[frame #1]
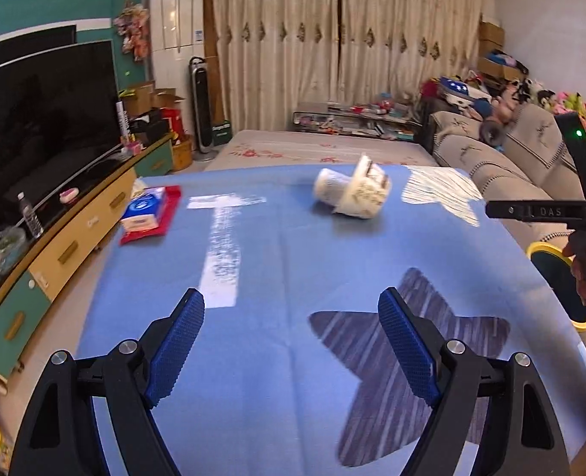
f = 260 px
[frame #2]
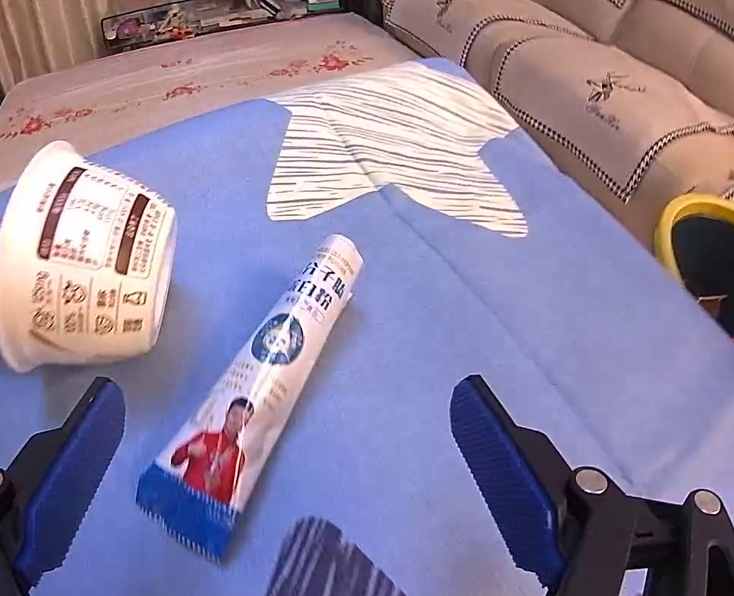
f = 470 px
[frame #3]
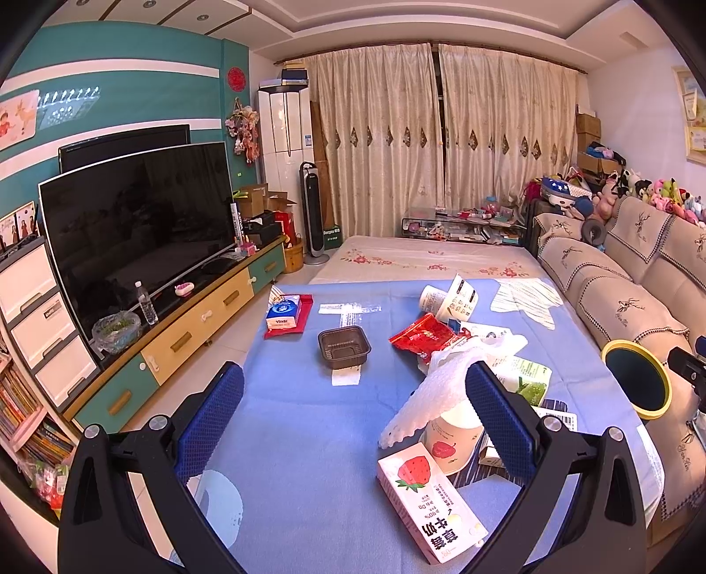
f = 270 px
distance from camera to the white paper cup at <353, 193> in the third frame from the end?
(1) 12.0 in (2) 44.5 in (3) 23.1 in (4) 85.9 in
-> 1
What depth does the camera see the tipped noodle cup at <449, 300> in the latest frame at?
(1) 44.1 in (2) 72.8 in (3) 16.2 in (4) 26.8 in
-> 3
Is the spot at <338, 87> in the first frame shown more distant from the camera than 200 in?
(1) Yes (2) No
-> 2
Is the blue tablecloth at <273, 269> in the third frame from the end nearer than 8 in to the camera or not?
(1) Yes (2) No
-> 2
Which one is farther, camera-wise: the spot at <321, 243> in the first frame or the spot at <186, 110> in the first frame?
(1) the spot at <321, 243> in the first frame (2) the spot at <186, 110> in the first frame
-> 2
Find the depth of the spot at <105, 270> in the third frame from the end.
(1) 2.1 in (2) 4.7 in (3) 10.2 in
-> 3
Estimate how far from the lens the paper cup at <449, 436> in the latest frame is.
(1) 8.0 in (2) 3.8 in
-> 1
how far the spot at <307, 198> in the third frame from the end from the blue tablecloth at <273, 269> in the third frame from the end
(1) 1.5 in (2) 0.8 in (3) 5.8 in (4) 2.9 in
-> 3
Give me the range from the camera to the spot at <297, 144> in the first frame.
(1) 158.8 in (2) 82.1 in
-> 2
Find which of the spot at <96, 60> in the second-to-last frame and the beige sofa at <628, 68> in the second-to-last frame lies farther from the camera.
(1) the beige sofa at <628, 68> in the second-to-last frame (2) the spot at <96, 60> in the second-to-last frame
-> 2
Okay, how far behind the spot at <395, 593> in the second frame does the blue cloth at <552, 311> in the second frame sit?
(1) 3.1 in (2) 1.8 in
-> 1
